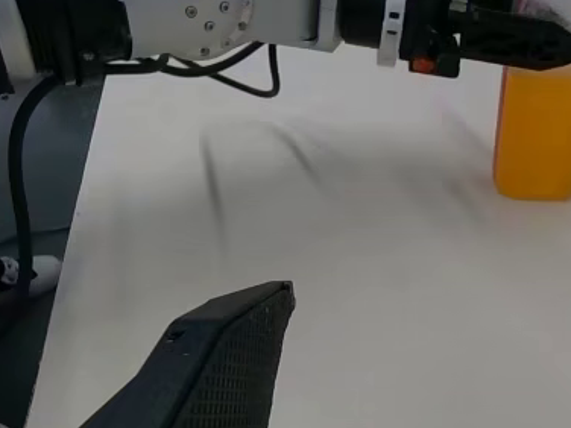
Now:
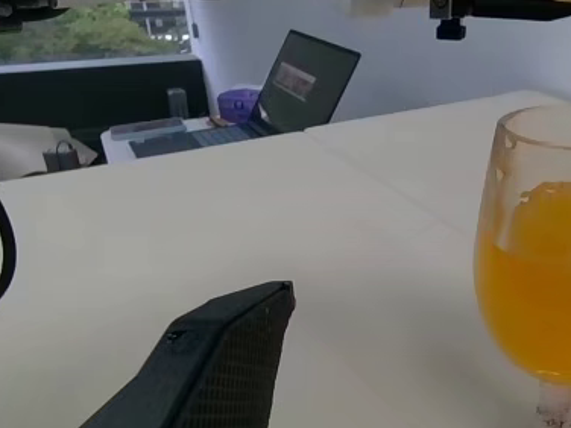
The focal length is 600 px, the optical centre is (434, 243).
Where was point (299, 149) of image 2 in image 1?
hidden
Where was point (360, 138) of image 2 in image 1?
hidden
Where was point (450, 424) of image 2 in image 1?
out of view
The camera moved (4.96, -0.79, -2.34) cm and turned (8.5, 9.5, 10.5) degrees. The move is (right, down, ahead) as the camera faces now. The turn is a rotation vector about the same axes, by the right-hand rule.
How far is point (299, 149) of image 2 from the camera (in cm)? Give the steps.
Match in image 1: hidden, so can't triangulate
Depth ≈ 71.2 cm
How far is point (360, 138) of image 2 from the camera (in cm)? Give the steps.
Match in image 1: hidden, so can't triangulate
Depth ≈ 74.7 cm
